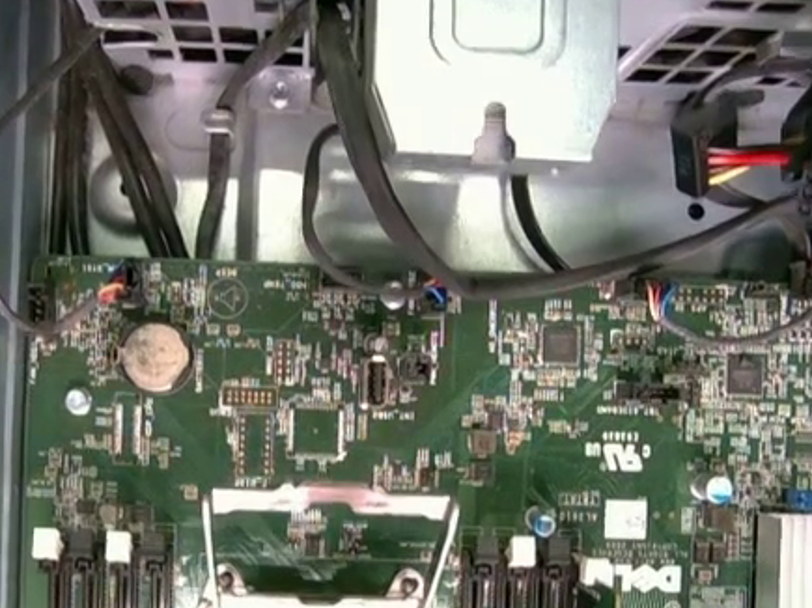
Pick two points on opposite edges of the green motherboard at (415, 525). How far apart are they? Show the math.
Actual size ≈ 22.5 cm
Endpoints: (25, 525), (755, 525)
Apparent size = 755 - 25 = 730 px
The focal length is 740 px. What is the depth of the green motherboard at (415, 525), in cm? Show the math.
Depth = focal length * actual size / apparent size = 740 * 22.5 / 730 = 22.8 cm
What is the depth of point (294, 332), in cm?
22.5
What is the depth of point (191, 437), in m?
0.23
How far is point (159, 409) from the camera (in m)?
0.22
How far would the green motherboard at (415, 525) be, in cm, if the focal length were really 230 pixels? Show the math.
Depth = focal length * actual size / apparent size = 230 * 22.5 / 730 = 7.1 cm
